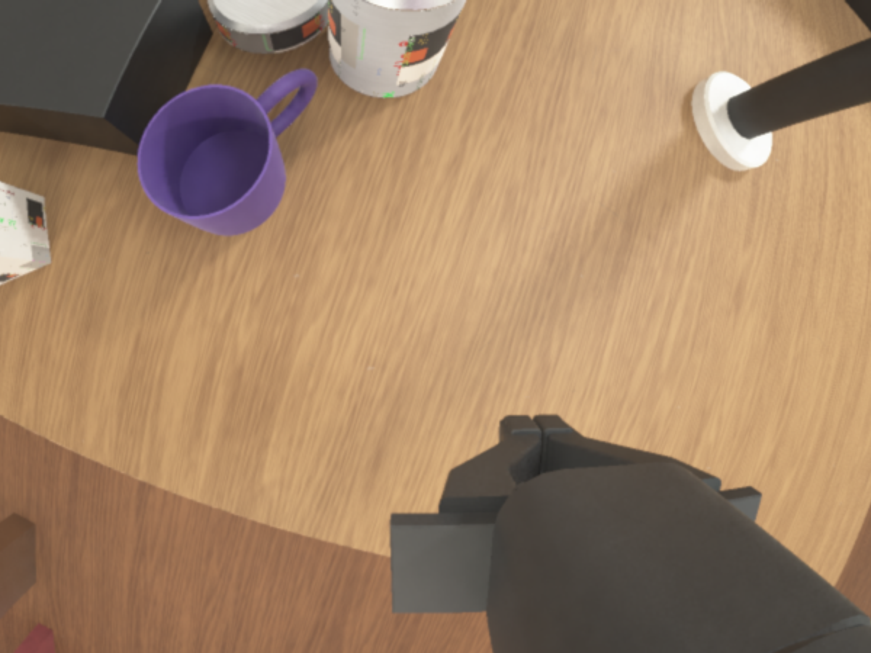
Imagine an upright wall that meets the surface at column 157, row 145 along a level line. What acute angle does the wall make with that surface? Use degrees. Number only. 0
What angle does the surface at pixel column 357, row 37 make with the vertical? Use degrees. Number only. 0
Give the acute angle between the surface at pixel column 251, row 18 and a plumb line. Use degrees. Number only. 88
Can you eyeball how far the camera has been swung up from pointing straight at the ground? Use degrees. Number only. 11
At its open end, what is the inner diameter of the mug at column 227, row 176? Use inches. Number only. 2.8
